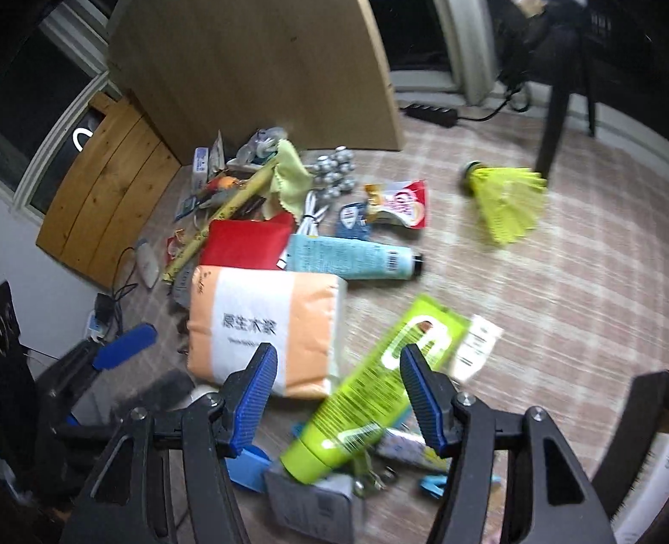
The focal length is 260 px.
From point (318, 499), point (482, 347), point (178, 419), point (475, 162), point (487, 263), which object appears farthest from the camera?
point (475, 162)

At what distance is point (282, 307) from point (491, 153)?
0.247 meters

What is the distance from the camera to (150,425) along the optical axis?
56 millimetres

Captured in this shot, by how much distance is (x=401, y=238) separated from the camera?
0.219 meters

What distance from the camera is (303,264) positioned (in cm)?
21.2

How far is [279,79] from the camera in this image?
0.700 ft

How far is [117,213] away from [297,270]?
21.67 inches

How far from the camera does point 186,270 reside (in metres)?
0.297

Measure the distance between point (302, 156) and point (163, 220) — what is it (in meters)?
0.319

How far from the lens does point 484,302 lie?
0.172 meters

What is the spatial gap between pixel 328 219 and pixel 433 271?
0.376 ft

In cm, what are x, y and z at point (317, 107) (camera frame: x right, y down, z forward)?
(-1.8, -17.2, 23.7)

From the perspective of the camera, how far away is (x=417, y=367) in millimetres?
94

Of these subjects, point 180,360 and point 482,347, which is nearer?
point 482,347

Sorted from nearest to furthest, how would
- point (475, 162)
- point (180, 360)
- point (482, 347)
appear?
point (482, 347) → point (475, 162) → point (180, 360)

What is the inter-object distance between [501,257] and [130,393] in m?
0.521

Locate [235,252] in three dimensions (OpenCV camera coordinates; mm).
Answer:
(-91, -18, 231)

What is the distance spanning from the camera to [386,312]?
19.9 centimetres

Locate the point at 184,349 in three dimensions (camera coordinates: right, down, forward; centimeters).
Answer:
(-18.0, 9.2, 26.8)

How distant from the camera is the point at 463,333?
0.168m

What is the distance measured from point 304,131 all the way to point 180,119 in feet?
0.730

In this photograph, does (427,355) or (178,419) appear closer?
(178,419)

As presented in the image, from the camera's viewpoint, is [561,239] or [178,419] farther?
[561,239]
